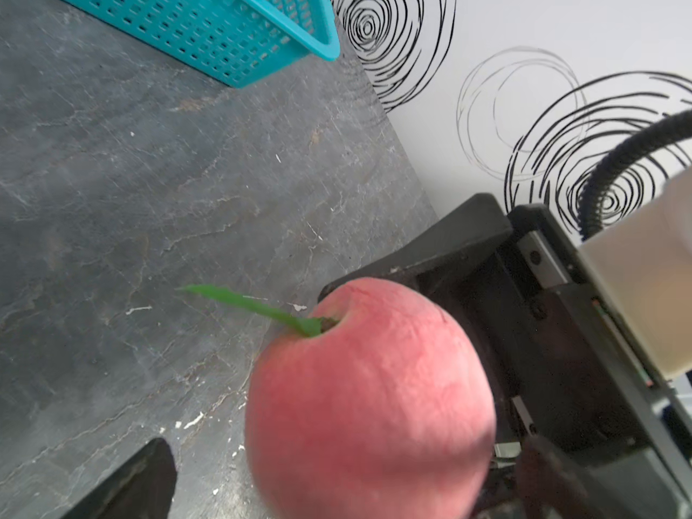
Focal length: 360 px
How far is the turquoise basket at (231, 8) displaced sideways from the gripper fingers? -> 84 millimetres left
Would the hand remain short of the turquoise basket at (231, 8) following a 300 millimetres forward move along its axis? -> nope
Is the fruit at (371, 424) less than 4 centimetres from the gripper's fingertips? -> yep
